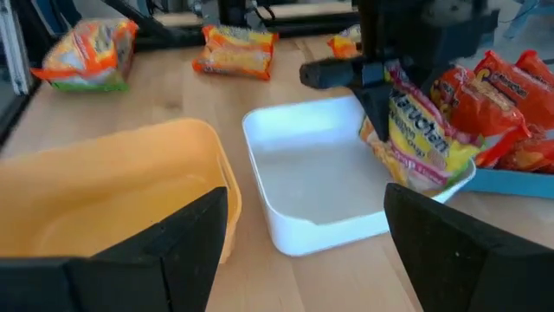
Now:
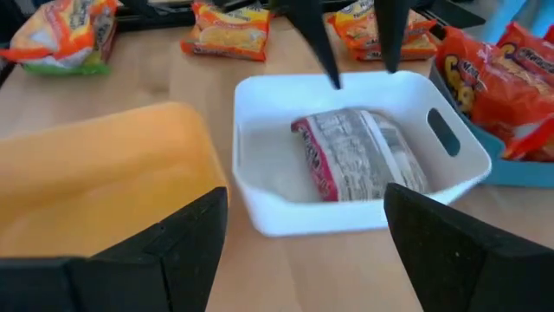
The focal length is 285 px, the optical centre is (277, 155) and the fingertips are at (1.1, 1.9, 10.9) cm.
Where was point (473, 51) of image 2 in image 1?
[451, 74]
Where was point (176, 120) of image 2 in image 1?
[191, 135]
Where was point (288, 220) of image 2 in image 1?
[306, 237]
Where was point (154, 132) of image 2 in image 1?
[173, 145]
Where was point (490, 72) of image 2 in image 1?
[464, 92]
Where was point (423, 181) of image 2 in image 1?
[417, 189]
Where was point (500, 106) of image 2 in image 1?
[471, 120]
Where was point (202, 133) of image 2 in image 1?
[215, 146]
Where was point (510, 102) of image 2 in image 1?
[478, 117]
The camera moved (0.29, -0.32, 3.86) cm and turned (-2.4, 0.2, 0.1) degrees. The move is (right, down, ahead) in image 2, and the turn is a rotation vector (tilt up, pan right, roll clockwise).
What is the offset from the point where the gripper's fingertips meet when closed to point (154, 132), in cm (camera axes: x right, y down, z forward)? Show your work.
In image 1: (173, 145)
Lens distortion: small
Corrected for the turn = (173, 145) rotated by (2.4, -0.2, -0.1) degrees = (172, 133)
Shift in x = 172 - 154 = 18 px
Pixels from centre = 172 - 277 = -105 px
Depth = (focal length * move right - pixels from centre * move ahead) / shift = (285 * 0.29 - (-105) * 3.86) / 18 = (82.65 - (-405.3)) / 18 = 487.95 / 18 = 27.1 cm
Right of the camera = (x - centre x) * depth / focal length = (154 - 277) * 27.1 / 285 = -11.7 cm
Down from the camera = (y - centre y) * depth / focal length = (132 - 155) * 27.1 / 285 = -2.2 cm
Offset = (right, down, depth) - fingertips = (-11.7, -2.2, 27.1) - (1.1, 1.9, 10.9) = (-12.8, -4.1, 16.2) cm
Is that point where the fingertips would close? no
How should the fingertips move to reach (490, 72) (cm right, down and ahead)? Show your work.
In image 1: (464, 92)
Lens distortion: small
Corrected for the turn = (464, 92) rotated by (2.4, -0.2, -0.1) degrees = (464, 79)
Shift in x = 464 - 490 = -26 px
Pixels from centre = 464 - 277 = 187 px
Depth = (focal length * move right - pixels from centre * move ahead) / shift = (285 * 0.29 - 187 * 3.86) / (-26) = (82.65 - 721.82) / (-26) = -639.17 / (-26) = 24.6 cm
Right of the camera ~ 18.7 cm
Down from the camera ~ -7.3 cm
Offset = (right, down, depth) - fingertips = (18.7, -7.3, 24.6) - (1.1, 1.9, 10.9) = (17.6, -9.2, 13.7) cm
Is that point where the fingertips would close? no
